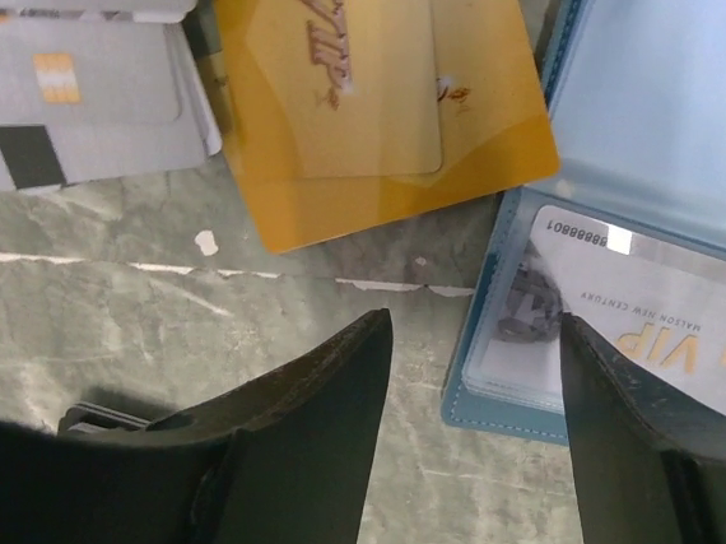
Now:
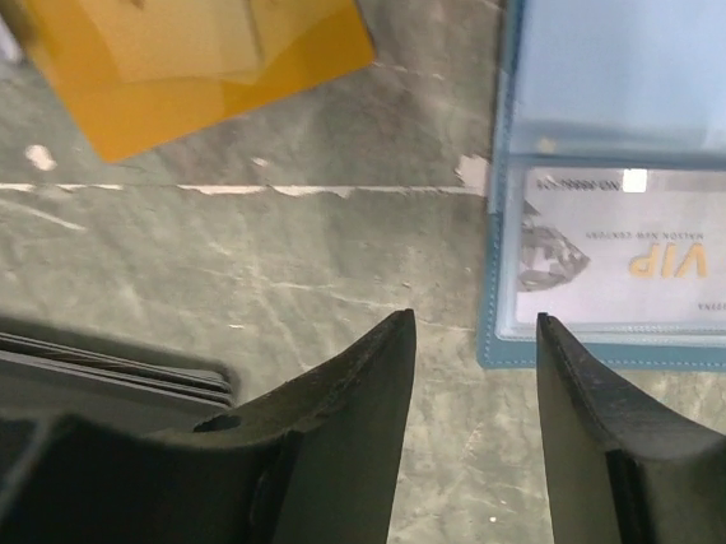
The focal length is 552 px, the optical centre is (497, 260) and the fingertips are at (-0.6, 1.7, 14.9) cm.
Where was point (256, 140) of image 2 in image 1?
[421, 240]
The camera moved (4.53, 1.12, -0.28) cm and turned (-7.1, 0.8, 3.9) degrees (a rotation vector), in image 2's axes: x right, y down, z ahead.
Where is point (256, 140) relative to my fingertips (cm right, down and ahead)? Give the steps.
In image 1: (421, 240)
Lens distortion: small
Corrected for the turn = (421, 240) rotated by (7.1, -0.8, -3.9) degrees = (409, 176)
Shift in x = 409 - 256 = 153 px
Pixels from centre = 409 - 497 = -88 px
Depth = (focal length · move right - pixels from centre · move ahead) / shift = (552 · 4.53 - (-88) · (-0.28)) / 153 = (2500.56 - 24.64) / 153 = 2475.92 / 153 = 16.2 cm
Right of the camera = (x - centre x) · depth / focal length = (256 - 497) · 16.2 / 552 = -7.1 cm
Down from the camera = (y - centre y) · depth / focal length = (140 - 260) · 16.2 / 552 = -3.5 cm
Offset = (right, down, depth) - fingertips = (-7.1, -3.5, 16.2) - (-0.6, 1.7, 14.9) = (-6.5, -5.2, 1.3) cm
Between the fingers? no
